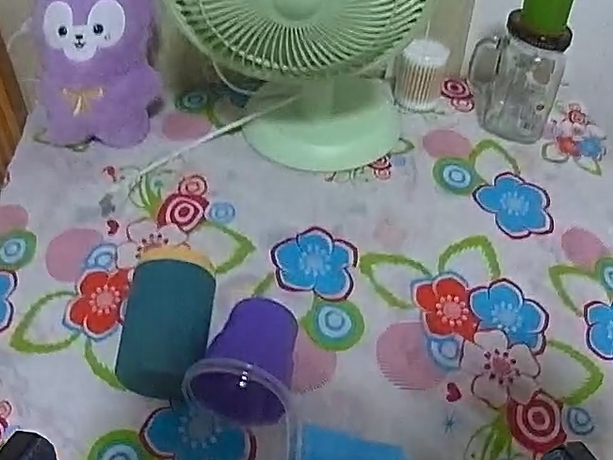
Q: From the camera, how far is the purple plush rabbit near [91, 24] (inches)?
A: Approximately 20.9 inches
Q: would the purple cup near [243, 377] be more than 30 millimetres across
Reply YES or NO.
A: YES
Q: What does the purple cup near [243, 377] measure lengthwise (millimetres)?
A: Approximately 93 millimetres
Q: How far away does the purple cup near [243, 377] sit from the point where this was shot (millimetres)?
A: Approximately 401 millimetres
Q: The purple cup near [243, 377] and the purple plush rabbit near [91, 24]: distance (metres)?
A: Approximately 0.392 metres
